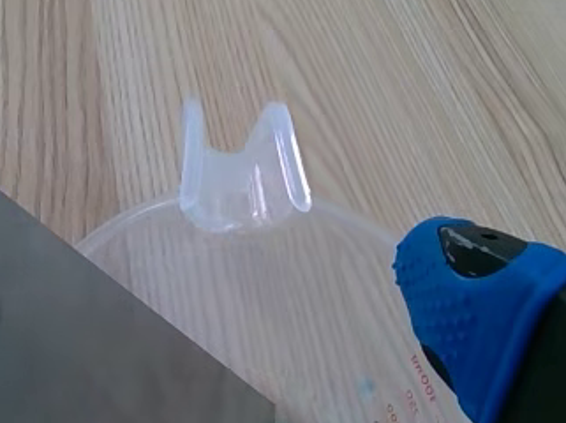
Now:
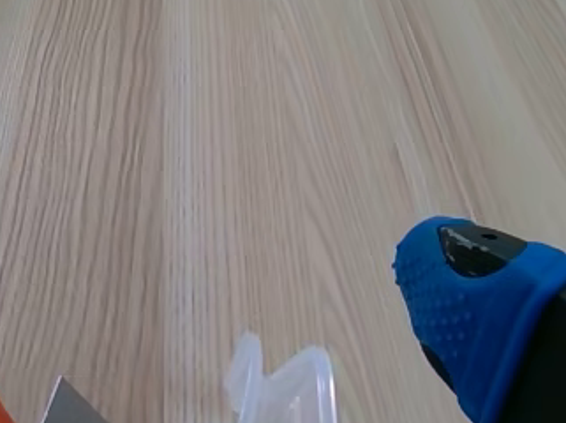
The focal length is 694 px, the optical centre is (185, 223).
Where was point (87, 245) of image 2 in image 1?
[12, 86]
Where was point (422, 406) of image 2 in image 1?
[418, 192]
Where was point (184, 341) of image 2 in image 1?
[137, 166]
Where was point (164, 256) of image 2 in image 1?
[103, 83]
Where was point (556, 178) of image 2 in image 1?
out of view
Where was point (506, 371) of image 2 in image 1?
on the gripper
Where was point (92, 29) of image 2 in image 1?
out of view
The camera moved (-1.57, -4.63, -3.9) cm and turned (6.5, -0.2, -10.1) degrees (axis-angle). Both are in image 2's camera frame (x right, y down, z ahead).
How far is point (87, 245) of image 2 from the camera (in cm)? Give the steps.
Match in image 1: (12, 86)
Lens distortion: small
Corrected for the turn = (12, 86) rotated by (-6.5, 0.2, 10.1) degrees = (37, 139)
Shift in y = 139 − 245 = -106 px
Pixels from centre = 139 − 223 = -84 px
Depth = (focal length × move down − pixels from centre × move ahead) / shift = (694 × (-4.63) − (-84) × (-3.9)) / (-106) = (-3213.22 − 327.6) / (-106) = -3540.82 / (-106) = 33.4 cm
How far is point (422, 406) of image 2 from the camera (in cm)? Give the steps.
Match in image 1: (418, 192)
Lens distortion: small
Corrected for the turn = (418, 192) rotated by (-6.5, 0.2, 10.1) degrees = (417, 312)
Shift in y = 312 − 406 = -94 px
Pixels from centre = 312 − 223 = 89 px
Depth = (focal length × move down − pixels from centre × move ahead) / shift = (694 × (-4.63) − 89 × (-3.9)) / (-94) = (-3213.22 − (-347.1)) / (-94) = -2866.12 / (-94) = 30.5 cm
